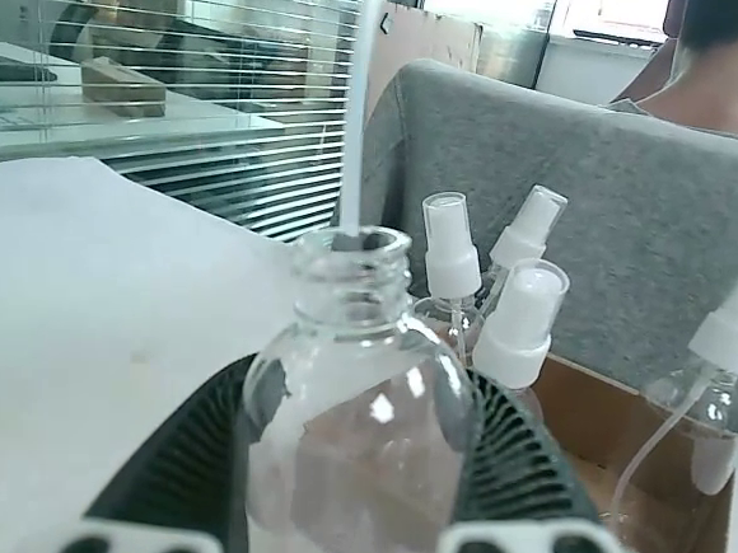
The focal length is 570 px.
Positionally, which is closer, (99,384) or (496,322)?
(496,322)

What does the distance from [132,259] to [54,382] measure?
16.0cm

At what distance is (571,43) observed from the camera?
2422 mm

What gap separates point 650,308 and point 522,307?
0.254 m

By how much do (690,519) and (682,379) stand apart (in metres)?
0.069

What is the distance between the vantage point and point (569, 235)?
0.405 m

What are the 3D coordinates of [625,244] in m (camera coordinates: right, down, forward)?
(0.172, -0.021, 0.387)

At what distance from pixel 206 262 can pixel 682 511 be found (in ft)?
1.219

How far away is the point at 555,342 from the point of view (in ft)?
1.405

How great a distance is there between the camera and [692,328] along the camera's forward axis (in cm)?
37.5

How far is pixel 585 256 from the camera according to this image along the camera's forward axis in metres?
0.402

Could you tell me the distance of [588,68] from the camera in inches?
95.31

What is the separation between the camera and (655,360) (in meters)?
0.392

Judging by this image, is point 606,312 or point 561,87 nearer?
point 606,312

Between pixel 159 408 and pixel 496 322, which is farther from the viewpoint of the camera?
pixel 159 408

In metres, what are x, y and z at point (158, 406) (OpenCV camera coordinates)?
(-0.114, 0.071, 0.311)

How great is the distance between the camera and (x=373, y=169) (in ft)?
1.718

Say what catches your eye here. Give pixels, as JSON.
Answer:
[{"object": "dip tube", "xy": [356, 98]}]
